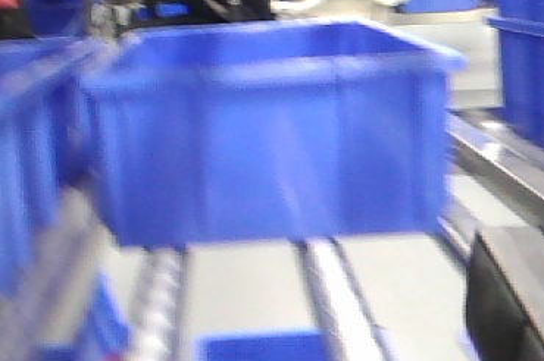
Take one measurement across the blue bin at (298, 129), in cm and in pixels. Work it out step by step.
Real span ≈ 32.1 cm
Edges: (93, 142), (444, 121)
Span in pixels = √((444 - 93)² + (142 - 121)²) = 352 px
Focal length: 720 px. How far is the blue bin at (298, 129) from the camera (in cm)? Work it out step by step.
Depth = focal length × real span / span in pixels = 720 × 32.1 / 352 = 65.7 cm
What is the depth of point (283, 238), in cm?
68.6
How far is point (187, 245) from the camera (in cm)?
68.6
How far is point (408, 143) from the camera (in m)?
0.665
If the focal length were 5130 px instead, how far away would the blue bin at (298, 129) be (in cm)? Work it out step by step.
Depth = focal length × real span / span in pixels = 5130 × 32.1 / 352 = 467.8 cm
